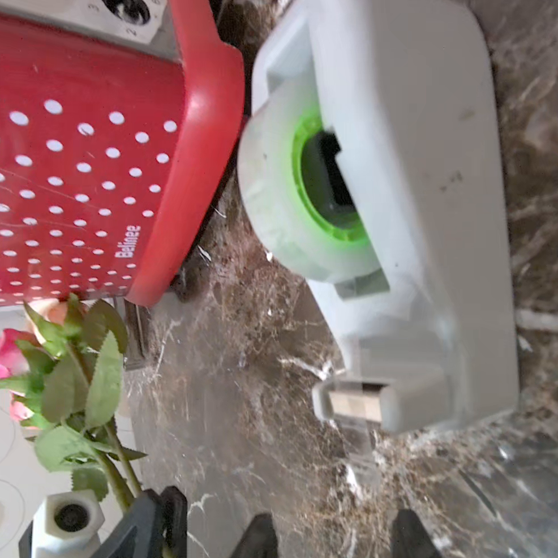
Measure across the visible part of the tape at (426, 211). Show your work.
Physical size ~ 7.0 cm
Opposite edges: (246, 214), (504, 192)
Apparent size = sqrt((504 - 246)**2 + (214 - 192)**2) = 259 px
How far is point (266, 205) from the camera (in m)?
0.090
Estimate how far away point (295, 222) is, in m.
0.091
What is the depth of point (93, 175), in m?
0.201
